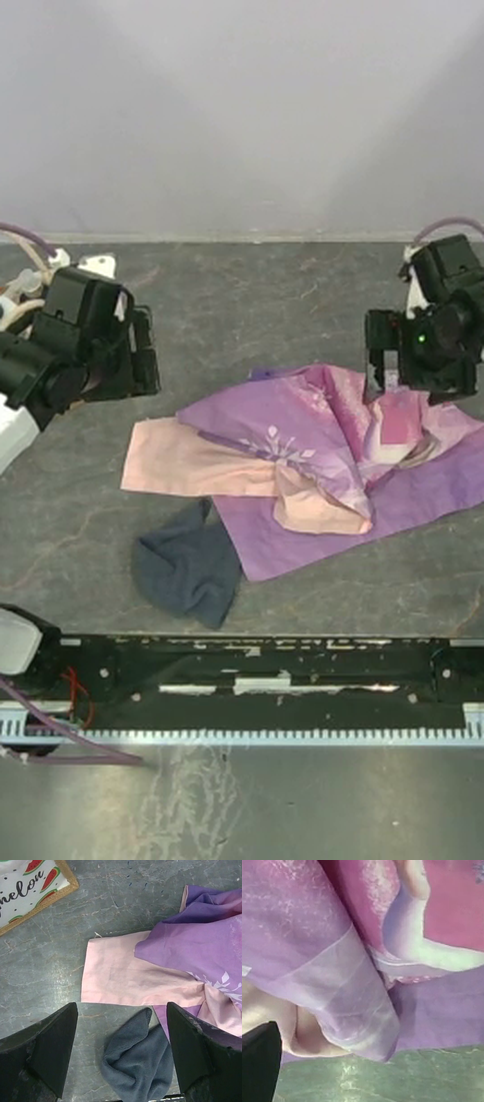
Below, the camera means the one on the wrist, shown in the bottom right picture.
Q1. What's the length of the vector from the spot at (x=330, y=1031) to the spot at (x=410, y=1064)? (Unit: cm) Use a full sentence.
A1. In the real scene, the spot at (x=330, y=1031) and the spot at (x=410, y=1064) are separated by 10.8 centimeters, point to point.

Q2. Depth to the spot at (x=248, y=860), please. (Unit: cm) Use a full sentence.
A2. The z-distance from the camera to the spot at (x=248, y=860) is 22.8 centimeters.

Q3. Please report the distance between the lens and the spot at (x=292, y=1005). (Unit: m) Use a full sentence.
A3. Looking through the camera, the spot at (x=292, y=1005) is about 0.300 meters away.

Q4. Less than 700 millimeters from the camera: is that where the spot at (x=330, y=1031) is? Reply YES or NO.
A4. YES

